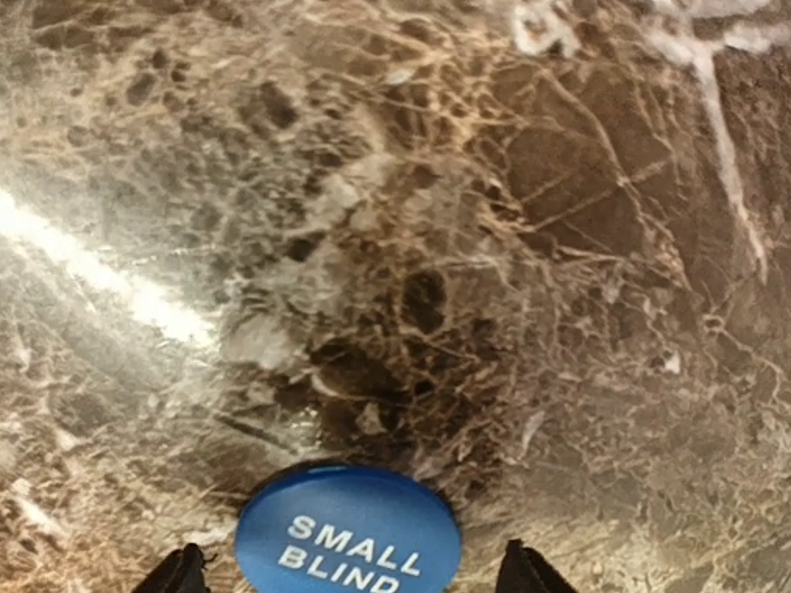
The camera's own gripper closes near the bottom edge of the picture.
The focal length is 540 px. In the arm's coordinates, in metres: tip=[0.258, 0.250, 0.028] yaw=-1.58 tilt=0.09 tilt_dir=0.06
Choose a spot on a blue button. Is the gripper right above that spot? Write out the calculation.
Blue button: at (339, 543)
Where the gripper would land: (353, 539)
Error right in the image ≈ -0.003 m
Error up in the image ≈ -0.001 m
Image right, in the arm's axes = (cos(yaw), sin(yaw)) = (cos(-1.58), sin(-1.58)) = (-0.009, -1.000)
Image up, in the arm's axes = (-sin(yaw), cos(yaw)) = (1.000, -0.009)
Move = error right · image right + error up · image up = -0.003 · (-0.009, -1.000) + (-0.001) · (1.000, -0.009) = (-0.001, 0.003) m
Goal = tip + move = (0.258, 0.250) + (-0.001, 0.003) = (0.257, 0.253) m
Distance to move = √((-0.001)² + 0.003²) = 0.003 m
Lined up (within 0.02 m)? 0.003 < 0.02, so yes
